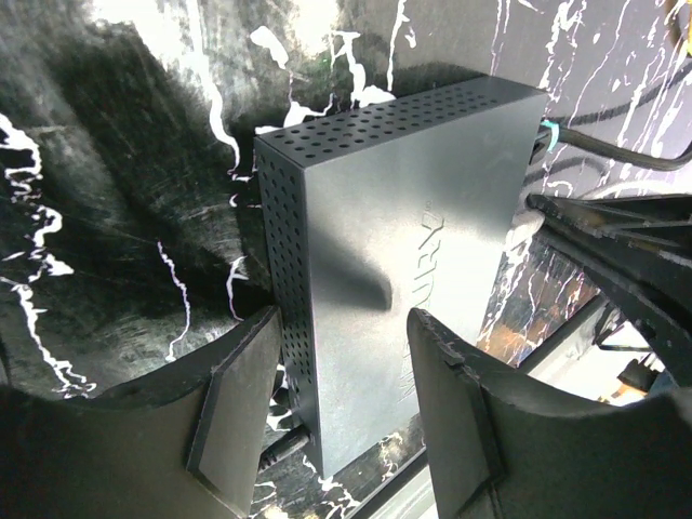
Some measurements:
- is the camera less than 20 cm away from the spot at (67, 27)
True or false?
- True
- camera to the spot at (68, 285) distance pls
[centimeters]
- About 10.2 cm
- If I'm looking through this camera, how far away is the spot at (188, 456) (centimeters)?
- About 7.0 cm
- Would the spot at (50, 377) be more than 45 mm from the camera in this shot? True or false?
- True
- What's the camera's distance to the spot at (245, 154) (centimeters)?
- About 11.3 cm
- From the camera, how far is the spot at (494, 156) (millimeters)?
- About 142 mm
